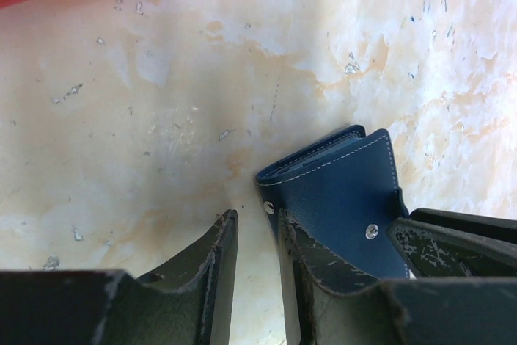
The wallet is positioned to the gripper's right.
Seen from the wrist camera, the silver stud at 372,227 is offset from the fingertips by 6.7 cm right.
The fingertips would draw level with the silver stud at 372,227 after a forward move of 1.2 cm.
